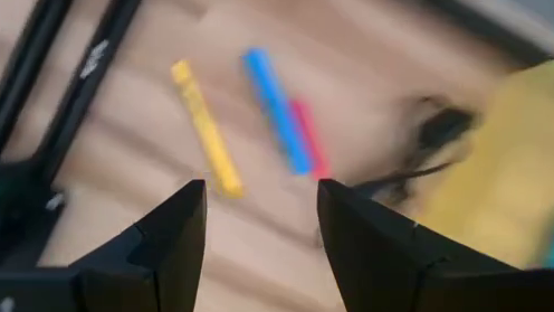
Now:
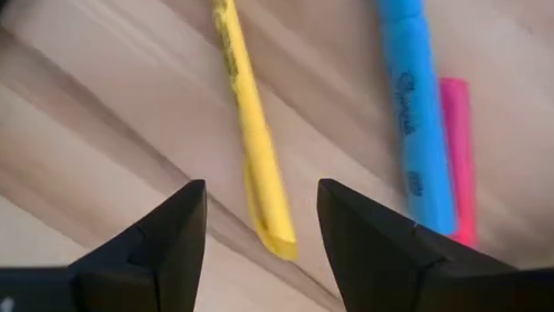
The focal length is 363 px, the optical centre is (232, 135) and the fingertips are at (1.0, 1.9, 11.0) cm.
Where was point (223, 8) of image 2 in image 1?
[185, 89]
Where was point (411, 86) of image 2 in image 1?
[274, 105]
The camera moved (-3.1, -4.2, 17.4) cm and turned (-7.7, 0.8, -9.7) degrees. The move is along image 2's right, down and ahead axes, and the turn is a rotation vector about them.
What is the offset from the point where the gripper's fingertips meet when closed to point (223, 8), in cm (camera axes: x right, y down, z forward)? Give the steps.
Same point in image 1: (185, 89)
Lens distortion: small
Corrected for the turn = (185, 89) rotated by (7.7, -0.8, 9.7) degrees = (191, 30)
Shift in x = 191 − 223 = -32 px
Pixels from centre = 191 − 232 = -41 px
Depth = (focal length × move right − pixels from centre × move ahead) / shift = (363 × (-3.1) − (-41) × 17.4) / (-32) = (-1125.3 − (-713.4)) / (-32) = -411.9 / (-32) = 12.9 cm
Right of the camera = (x − centre x) × depth / focal length = (223 − 232) × 12.9 / 363 = -0.3 cm
Down from the camera = (y − centre y) × depth / focal length = (8 − 135) × 12.9 / 363 = -4.5 cm
Offset = (right, down, depth) − fingertips = (-0.3, -4.5, 12.9) − (1.0, 1.9, 11.0) = (-1.3, -6.4, 1.9) cm
Would closing now pinch that exact spot? no
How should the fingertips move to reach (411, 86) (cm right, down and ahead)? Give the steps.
Same point in image 1: (274, 105)
Lens distortion: small
Corrected for the turn = (274, 105) rotated by (7.7, -0.8, 9.7) degrees = (278, 63)
Shift in x = 278 − 411 = -133 px
Pixels from centre = 278 − 232 = 46 px
Depth = (focal length × move right − pixels from centre × move ahead) / shift = (363 × (-3.1) − 46 × 17.4) / (-133) = (-1125.3 − 800.4) / (-133) = -1925.7 / (-133) = 14.5 cm
Right of the camera = (x − centre x) × depth / focal length = (411 − 232) × 14.5 / 363 = 7.2 cm
Down from the camera = (y − centre y) × depth / focal length = (86 − 135) × 14.5 / 363 = -2.0 cm
Offset = (right, down, depth) − fingertips = (7.2, -2.0, 14.5) − (1.0, 1.9, 11.0) = (6.2, -3.9, 3.5) cm
Would closing now pinch that exact spot? no
